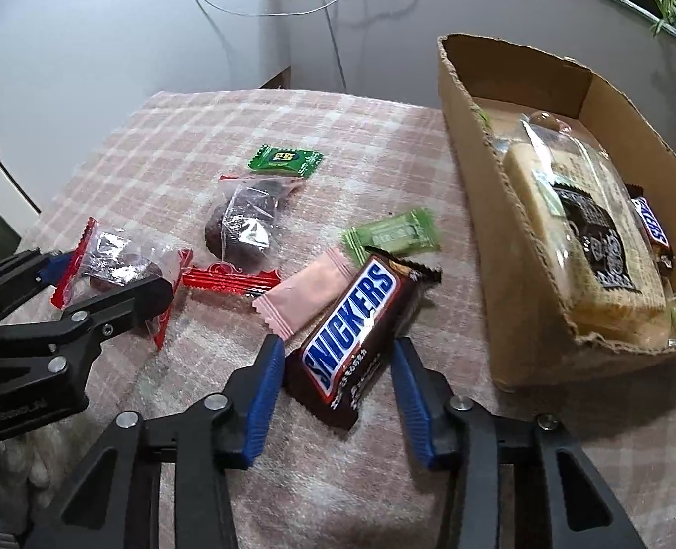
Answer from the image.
<question>Is the camera more than 17 centimetres away from the point at (574,406)? Format: JSON</question>
<answer>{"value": false}</answer>
<question>How far back from the lens is the cardboard box at pixel (491,251), in cm? Format: JSON</question>
<answer>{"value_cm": 11.3}</answer>
<question>Can you tell if the point at (502,290) is closer to the camera than the point at (256,418)? Format: JSON</question>
<answer>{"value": false}</answer>
<question>distance from camera to the point at (162,169), in cm? Format: JSON</question>
<answer>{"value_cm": 21.3}</answer>
